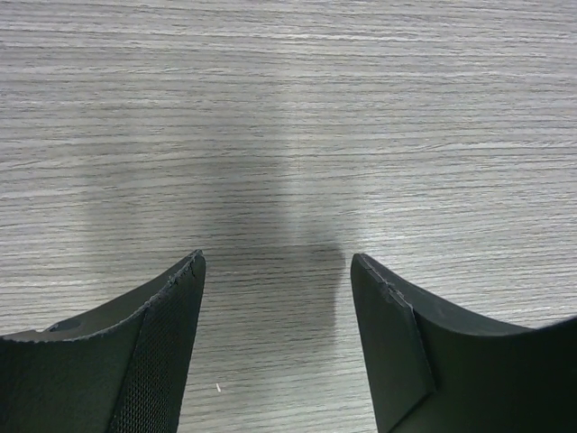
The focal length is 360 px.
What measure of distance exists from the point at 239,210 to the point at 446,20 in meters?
0.136

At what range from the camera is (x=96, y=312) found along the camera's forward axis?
87 millimetres

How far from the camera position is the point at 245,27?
156 mm

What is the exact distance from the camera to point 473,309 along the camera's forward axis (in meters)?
0.172

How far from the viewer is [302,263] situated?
0.523 feet

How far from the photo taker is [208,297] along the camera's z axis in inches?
6.03

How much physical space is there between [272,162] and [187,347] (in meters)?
0.083

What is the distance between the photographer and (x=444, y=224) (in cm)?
17.0

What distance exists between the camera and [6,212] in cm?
14.1

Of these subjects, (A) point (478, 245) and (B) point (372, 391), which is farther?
(A) point (478, 245)

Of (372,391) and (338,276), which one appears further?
(338,276)

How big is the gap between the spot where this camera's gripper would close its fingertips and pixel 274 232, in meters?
0.015

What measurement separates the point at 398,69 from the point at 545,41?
83 millimetres

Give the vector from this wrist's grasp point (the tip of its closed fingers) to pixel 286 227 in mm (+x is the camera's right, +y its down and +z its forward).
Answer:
(2, -14, 9)

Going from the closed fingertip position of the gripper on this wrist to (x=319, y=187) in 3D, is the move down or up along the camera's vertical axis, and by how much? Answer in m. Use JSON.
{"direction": "up", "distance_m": 0.032}

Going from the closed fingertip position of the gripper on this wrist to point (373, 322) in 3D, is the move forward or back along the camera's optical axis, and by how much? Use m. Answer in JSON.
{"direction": "back", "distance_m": 0.031}

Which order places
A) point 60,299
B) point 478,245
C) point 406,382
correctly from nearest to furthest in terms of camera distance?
1. point 406,382
2. point 60,299
3. point 478,245

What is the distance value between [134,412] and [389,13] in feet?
0.606

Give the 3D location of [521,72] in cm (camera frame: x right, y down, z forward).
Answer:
(11.7, -7.3, 17.6)

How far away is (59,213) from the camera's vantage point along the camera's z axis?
0.144m

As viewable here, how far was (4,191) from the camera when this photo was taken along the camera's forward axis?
14.1cm

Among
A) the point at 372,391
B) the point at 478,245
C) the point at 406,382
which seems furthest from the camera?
the point at 478,245

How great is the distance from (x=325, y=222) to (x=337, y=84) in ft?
0.209

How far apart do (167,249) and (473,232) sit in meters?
0.144

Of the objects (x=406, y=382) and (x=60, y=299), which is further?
(x=60, y=299)

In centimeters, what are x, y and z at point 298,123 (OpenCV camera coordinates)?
(0.4, -4.3, 15.9)

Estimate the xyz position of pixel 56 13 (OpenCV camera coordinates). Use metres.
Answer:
(-0.096, -0.085, 0.145)
